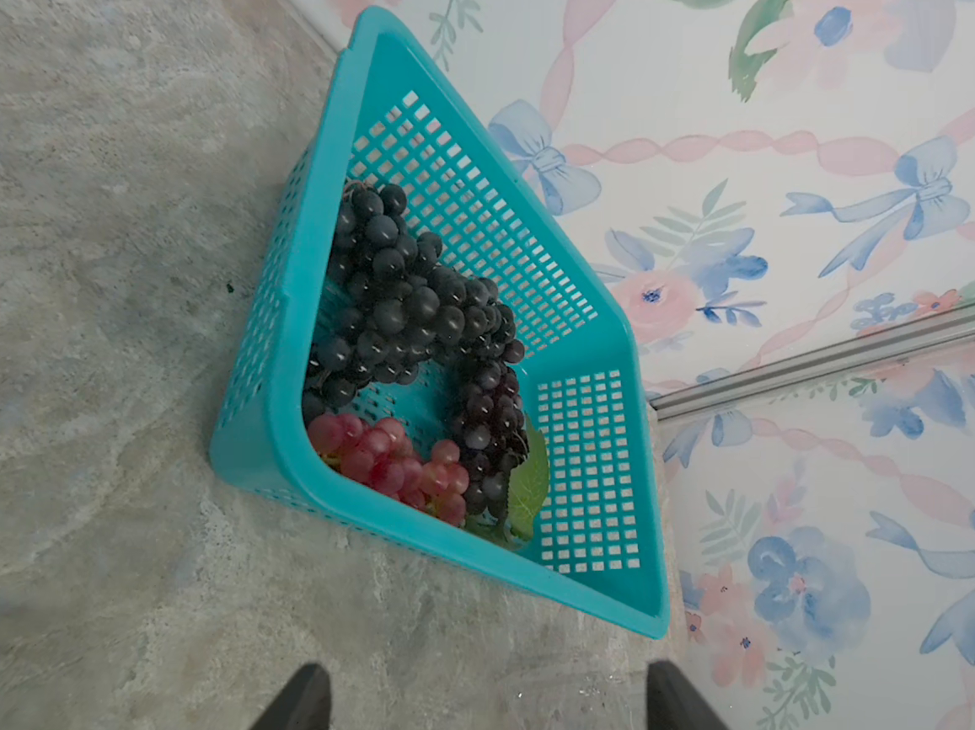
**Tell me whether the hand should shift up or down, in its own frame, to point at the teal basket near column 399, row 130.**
up

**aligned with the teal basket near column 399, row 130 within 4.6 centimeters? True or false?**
false

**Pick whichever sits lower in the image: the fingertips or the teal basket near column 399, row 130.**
the fingertips

